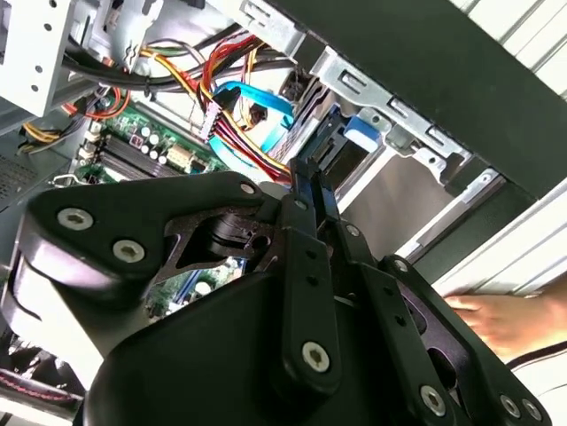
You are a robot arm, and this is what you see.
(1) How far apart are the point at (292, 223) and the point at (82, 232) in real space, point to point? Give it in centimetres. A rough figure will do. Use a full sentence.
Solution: The distance of the point at (292, 223) from the point at (82, 232) is about 6cm.
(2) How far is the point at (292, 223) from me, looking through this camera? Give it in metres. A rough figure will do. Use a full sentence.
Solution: The camera is separated from the point at (292, 223) by 0.11m.
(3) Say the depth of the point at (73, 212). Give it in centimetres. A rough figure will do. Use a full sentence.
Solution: The point at (73, 212) lies at roughly 7cm from the camera.
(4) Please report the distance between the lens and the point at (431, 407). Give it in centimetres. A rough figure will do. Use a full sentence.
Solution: The depth of the point at (431, 407) is 6cm.
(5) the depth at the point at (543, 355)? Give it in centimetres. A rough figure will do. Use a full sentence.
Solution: In camera coordinates, the point at (543, 355) has a depth of 46cm.
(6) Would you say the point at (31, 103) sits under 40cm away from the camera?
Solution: Yes
